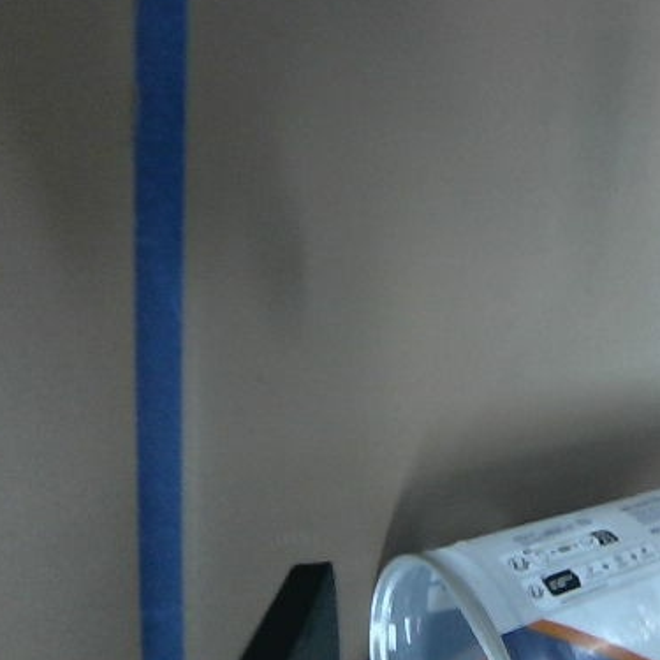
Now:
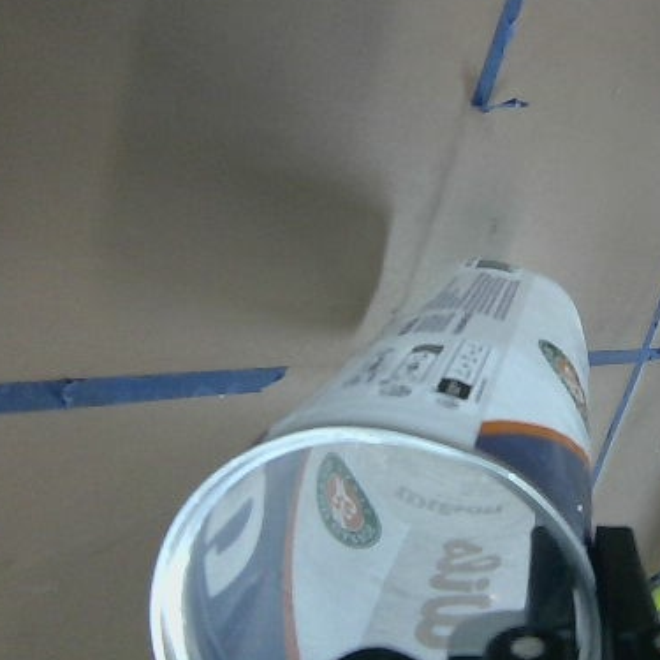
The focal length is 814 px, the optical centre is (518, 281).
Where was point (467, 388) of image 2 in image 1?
moved
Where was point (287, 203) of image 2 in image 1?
[657, 408]
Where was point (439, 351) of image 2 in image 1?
moved
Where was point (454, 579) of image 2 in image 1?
out of view
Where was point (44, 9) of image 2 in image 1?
[453, 331]
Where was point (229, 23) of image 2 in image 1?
[594, 279]
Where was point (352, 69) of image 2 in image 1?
out of view
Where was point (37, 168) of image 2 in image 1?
[461, 454]
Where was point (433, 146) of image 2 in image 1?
out of view
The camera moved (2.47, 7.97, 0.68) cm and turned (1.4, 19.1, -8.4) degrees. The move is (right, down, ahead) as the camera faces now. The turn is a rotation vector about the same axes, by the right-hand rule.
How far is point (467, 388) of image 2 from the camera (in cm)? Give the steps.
Same point in image 1: it moved, so can't triangulate
Estimated depth ~ 16.5 cm
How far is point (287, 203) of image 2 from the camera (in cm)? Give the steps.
Same point in image 1: (657, 408)
Lens distortion: small
Corrected for the turn = (657, 408) rotated by (-1.4, -19.1, 8.4) degrees = (362, 428)
Disparity in y = 428 - 203 = 225 px
Pixels from centre = 428 - 281 = 147 px
Depth = (focal length * move down - pixels from centre * move ahead) / disparity = (814 * 7.97 - 147 * 0.68) / 225 = (6487.58 - 99.96) / 225 = 6387.62 / 225 = 28.4 cm
